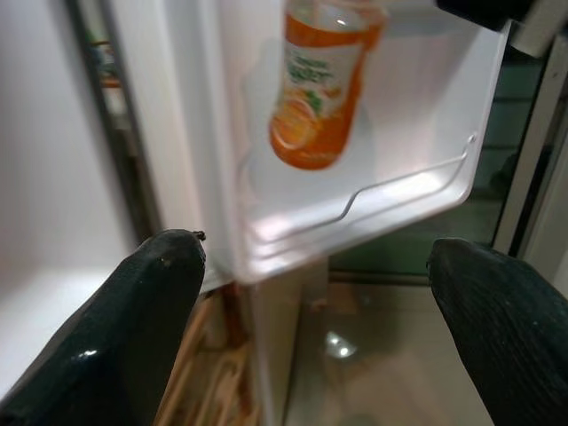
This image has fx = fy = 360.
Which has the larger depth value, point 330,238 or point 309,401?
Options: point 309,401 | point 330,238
point 309,401
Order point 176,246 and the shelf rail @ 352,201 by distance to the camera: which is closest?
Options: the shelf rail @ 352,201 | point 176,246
point 176,246
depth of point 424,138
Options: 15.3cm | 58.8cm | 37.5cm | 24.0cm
37.5cm
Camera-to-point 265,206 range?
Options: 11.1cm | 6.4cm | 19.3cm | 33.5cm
33.5cm
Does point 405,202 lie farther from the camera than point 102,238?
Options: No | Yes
Yes
